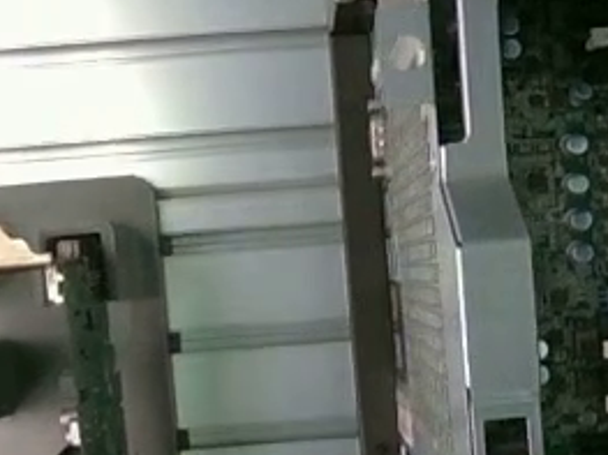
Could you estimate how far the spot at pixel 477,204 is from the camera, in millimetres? 211 millimetres.
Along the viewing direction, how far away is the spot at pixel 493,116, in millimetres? 220 millimetres.
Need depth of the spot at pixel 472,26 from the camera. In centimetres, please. 22.1 centimetres.
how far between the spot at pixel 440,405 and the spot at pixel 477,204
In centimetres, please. 6.1 centimetres.
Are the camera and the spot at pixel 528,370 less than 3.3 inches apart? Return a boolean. False
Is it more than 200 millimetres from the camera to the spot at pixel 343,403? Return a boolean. True
